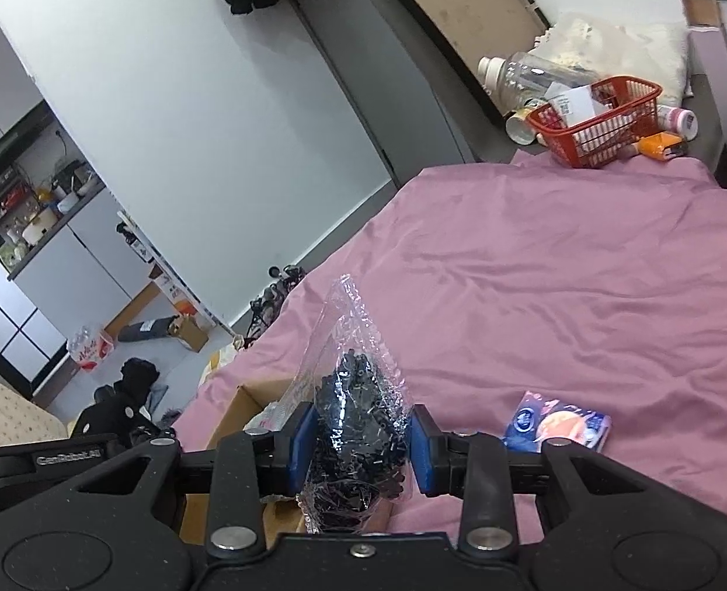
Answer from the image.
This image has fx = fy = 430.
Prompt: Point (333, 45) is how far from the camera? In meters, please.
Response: The depth of point (333, 45) is 1.453 m.

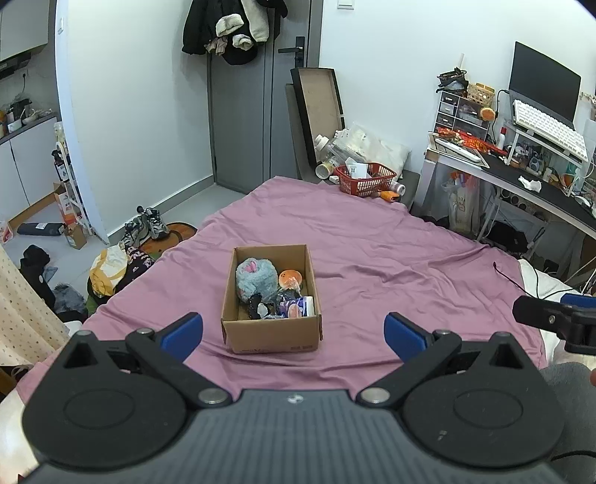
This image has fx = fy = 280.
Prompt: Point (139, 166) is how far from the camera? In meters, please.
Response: The depth of point (139, 166) is 1.389 m.

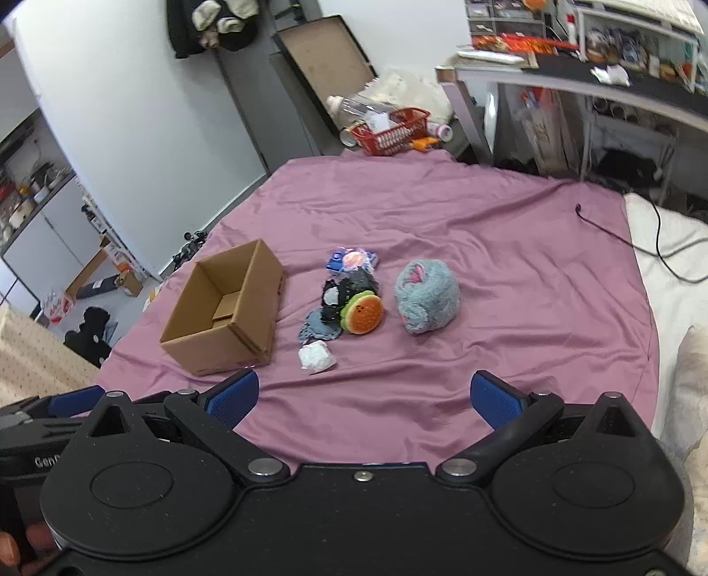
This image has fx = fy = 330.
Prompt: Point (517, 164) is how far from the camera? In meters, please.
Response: The depth of point (517, 164) is 0.958 m.

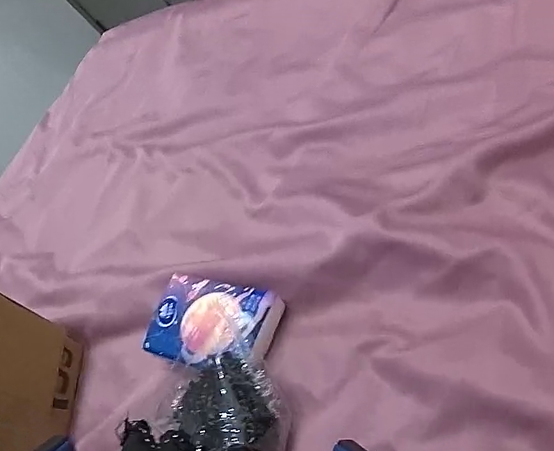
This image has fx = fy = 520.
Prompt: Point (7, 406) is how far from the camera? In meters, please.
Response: The depth of point (7, 406) is 0.283 m.

